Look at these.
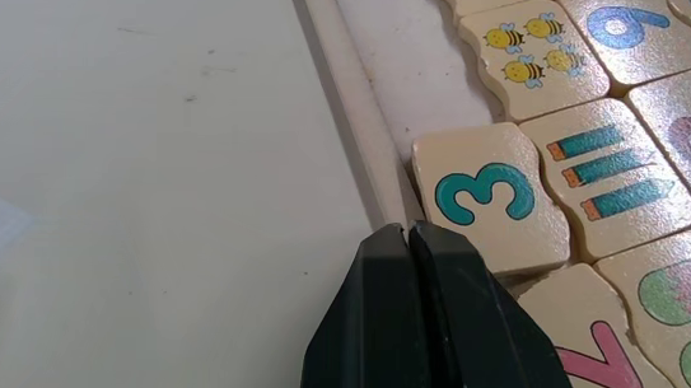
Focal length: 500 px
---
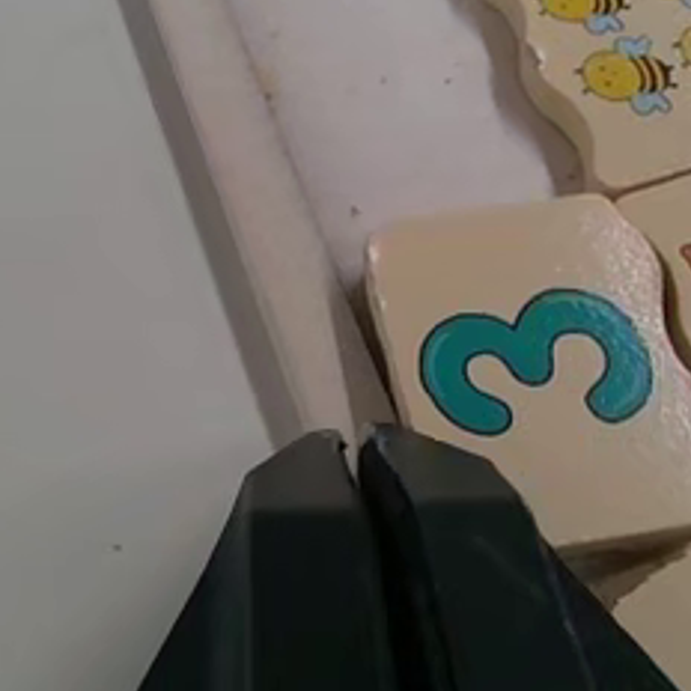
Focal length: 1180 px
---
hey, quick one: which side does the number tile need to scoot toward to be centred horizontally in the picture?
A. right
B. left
B.
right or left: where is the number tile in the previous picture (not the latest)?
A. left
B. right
B.
